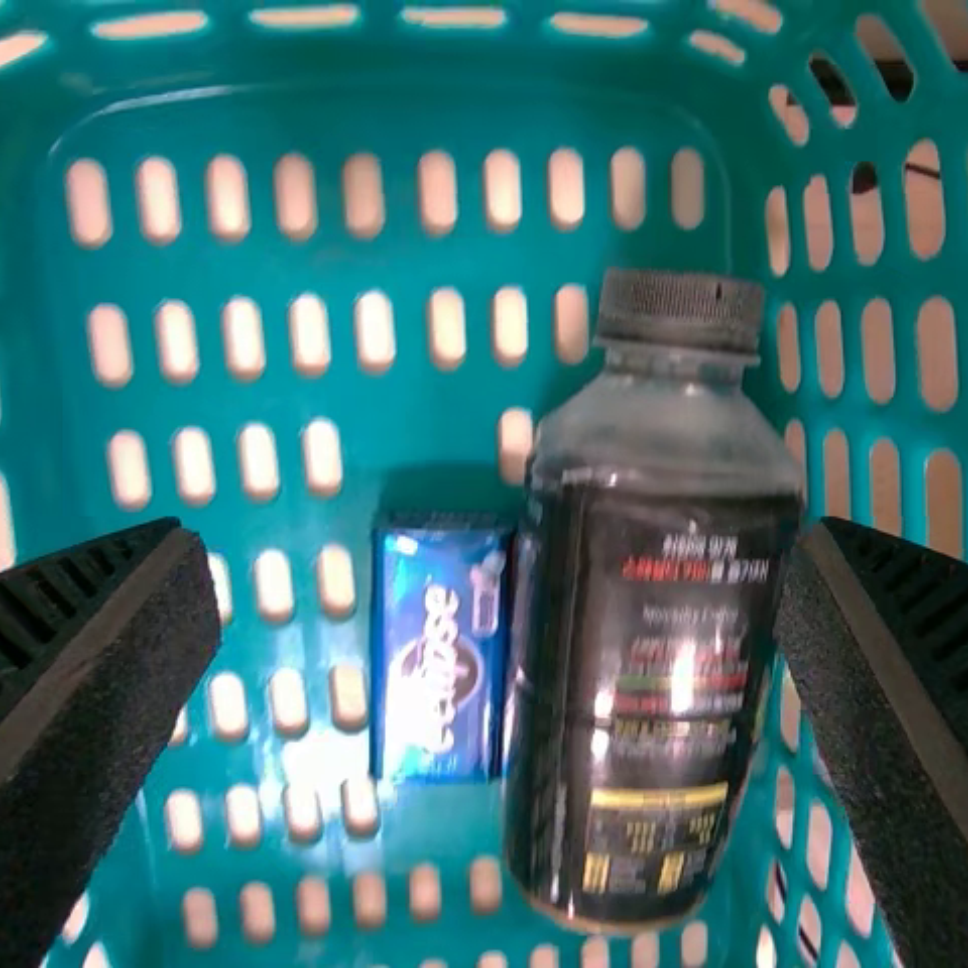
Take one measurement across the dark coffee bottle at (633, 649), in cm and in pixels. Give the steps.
True size ~ 16.2 cm
Endpoints: (580, 929), (706, 275)
Apparent size = sqrt((706 - 580)**2 + (929 - 275)**2) = 666 px
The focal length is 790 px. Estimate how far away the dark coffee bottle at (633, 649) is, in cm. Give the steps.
Distance from the camera = focal length * true size / apparent size = 790 * 16.2 / 666 = 19.2 cm
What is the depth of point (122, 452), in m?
0.22
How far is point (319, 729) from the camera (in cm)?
24.3
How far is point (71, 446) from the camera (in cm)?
21.4
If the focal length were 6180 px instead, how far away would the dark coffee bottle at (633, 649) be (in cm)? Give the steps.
Distance from the camera = focal length * true size / apparent size = 6180 * 16.2 / 666 = 150.3 cm
